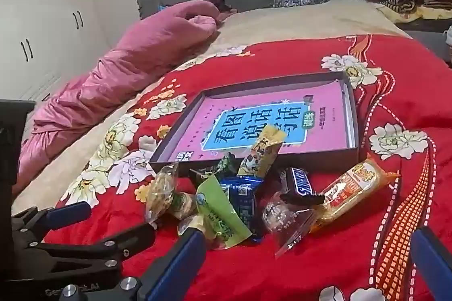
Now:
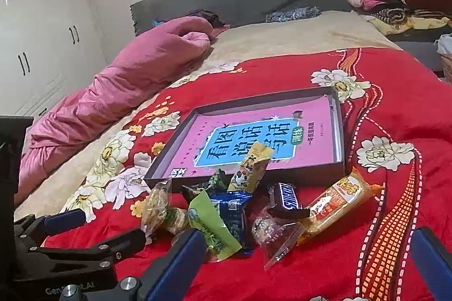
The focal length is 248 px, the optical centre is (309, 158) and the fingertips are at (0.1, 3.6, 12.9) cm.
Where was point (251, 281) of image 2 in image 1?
[260, 270]
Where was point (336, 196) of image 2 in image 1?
[351, 183]
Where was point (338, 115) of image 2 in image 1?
[350, 101]
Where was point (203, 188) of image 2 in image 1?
[212, 172]
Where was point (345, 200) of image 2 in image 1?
[361, 187]
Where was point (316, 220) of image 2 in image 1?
[330, 207]
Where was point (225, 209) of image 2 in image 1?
[235, 194]
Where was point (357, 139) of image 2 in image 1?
[370, 125]
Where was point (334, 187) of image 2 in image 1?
[349, 173]
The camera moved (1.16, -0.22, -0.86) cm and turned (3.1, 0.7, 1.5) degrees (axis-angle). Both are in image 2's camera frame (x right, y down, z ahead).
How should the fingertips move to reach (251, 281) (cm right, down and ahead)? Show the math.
Same point in image 1: (260, 270)
Lens distortion: too large to triangulate
Depth by eye ≈ 21.8 cm
Right of the camera ≈ -5.7 cm
Down from the camera ≈ 12.2 cm
From the fingertips = (right, down, depth) - fingertips = (-5.7, 12.2, 21.8) - (0.1, 3.6, 12.9) = (-5.8, 8.6, 8.9) cm
Between the fingers? no
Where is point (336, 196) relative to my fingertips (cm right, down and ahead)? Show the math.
Same point in image 1: (351, 183)
Lens distortion: small
Without the rotation = (351, 183) rotated by (-3.1, -0.7, -1.5) degrees = (349, 195)
Disparity in x = 349 - 336 = 13 px
Pixels from centre = 349 - 309 = 40 px
Depth = (focal length × move right - pixels from centre × move ahead) / disparity = (248 × 1.16 - 40 × (-0.86)) / 13 = (287.68 - (-34.4)) / 13 = 322.08 / 13 = 24.8 cm
Right of the camera = (x - centre x) × depth / focal length = (336 - 309) × 24.8 / 248 = 2.7 cm
Down from the camera = (y - centre y) × depth / focal length = (196 - 158) × 24.8 / 248 = 3.8 cm
From the fingertips = (right, down, depth) - fingertips = (2.7, 3.8, 24.8) - (0.1, 3.6, 12.9) = (2.6, 0.2, 11.9) cm
Between the fingers? no
